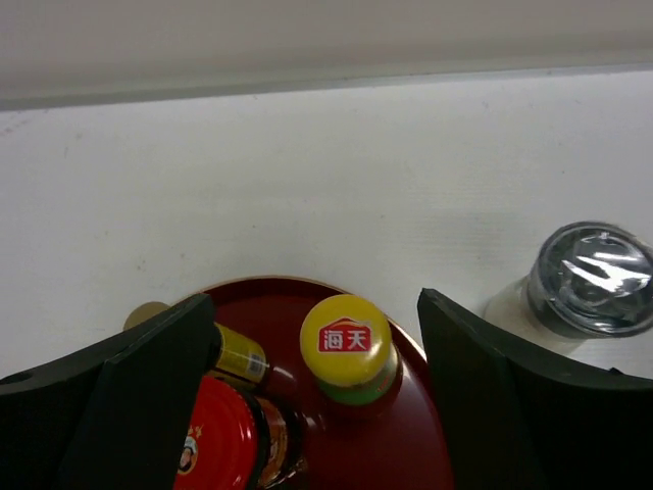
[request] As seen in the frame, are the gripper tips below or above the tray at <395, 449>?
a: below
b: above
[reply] b
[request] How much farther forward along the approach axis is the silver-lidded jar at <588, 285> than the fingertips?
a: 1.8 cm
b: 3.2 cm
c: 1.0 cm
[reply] b
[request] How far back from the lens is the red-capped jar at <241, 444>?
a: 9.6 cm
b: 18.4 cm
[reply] b
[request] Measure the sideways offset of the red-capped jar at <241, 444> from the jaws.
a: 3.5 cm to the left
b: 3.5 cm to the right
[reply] a
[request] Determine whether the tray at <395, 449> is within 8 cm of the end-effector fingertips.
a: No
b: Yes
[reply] a
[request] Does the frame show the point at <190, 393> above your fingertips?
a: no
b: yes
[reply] a
